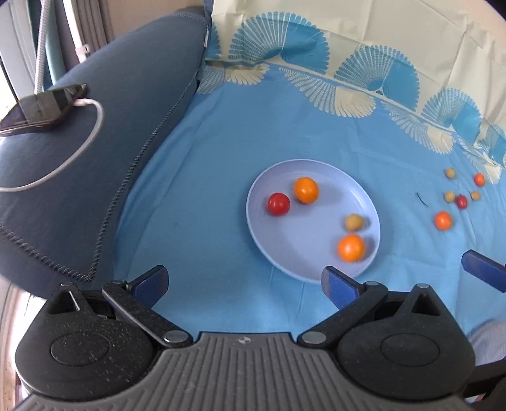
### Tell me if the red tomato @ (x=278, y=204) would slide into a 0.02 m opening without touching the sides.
No

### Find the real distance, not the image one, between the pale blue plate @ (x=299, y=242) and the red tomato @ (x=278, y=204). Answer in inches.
2.2 in

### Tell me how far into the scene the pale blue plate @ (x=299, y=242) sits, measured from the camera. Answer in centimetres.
30.0 cm

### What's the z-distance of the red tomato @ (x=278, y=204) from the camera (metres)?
0.305 m

